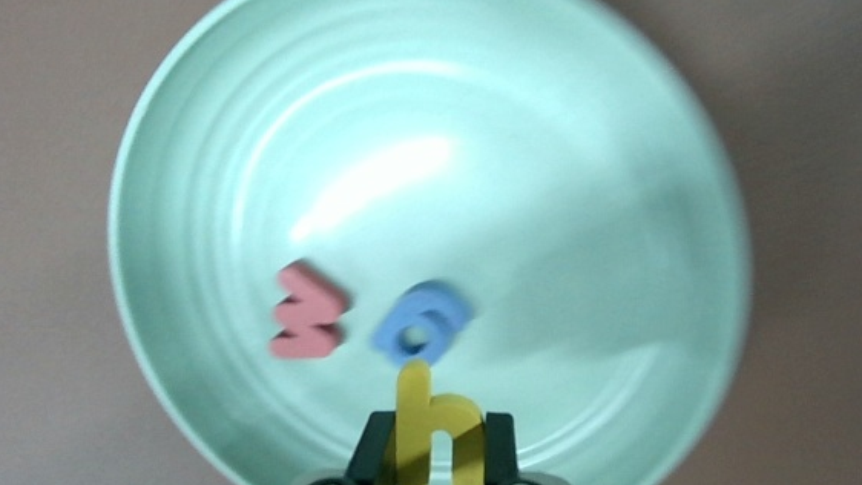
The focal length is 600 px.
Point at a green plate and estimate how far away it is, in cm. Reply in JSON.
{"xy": [444, 95], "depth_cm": 18.6}
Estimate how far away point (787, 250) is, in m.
0.191
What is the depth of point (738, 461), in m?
0.214
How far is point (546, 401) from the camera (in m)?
0.209
